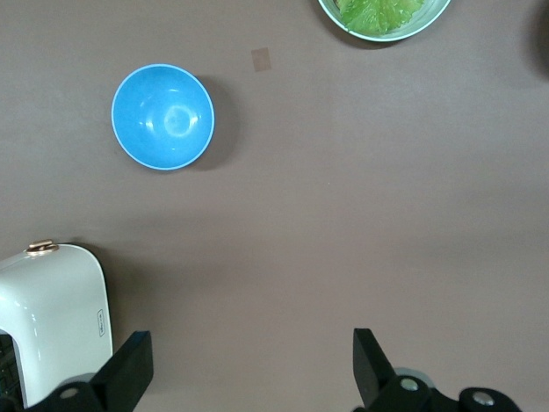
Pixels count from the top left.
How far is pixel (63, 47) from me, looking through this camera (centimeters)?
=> 48.0cm
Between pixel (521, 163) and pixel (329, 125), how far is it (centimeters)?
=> 29.2cm
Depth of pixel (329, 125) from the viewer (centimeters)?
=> 49.4cm
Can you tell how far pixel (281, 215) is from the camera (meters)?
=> 0.517m
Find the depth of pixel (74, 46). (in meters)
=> 0.480m
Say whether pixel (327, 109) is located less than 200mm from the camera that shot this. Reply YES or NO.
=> NO
